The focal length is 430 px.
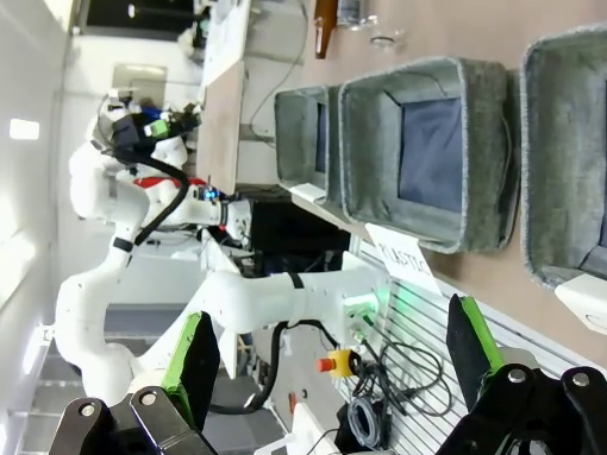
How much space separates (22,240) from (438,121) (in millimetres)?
4083

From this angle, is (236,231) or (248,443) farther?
(248,443)

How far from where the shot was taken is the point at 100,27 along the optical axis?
4.382m

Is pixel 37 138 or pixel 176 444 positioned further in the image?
pixel 37 138

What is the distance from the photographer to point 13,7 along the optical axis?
2.748 metres

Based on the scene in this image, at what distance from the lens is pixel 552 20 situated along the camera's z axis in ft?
1.308

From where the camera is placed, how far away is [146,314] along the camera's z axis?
5.293 metres

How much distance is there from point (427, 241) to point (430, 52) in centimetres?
31.0

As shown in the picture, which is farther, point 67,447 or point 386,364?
point 386,364

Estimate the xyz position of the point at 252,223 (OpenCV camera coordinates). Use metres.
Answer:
(-0.241, -0.016, 2.059)

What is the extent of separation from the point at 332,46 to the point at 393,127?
37.5cm

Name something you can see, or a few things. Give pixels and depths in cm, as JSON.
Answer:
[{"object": "CAN basket", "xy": [542, 158], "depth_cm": 35.7}]

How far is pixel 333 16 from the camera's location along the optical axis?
35.36 inches

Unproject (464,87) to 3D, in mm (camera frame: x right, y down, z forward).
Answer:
(164, -143, 407)

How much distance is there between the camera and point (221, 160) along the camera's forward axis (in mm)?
2155

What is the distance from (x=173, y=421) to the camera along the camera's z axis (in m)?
0.093

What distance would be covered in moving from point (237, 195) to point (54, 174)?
142.23 inches

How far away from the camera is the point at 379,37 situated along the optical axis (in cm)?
72.2
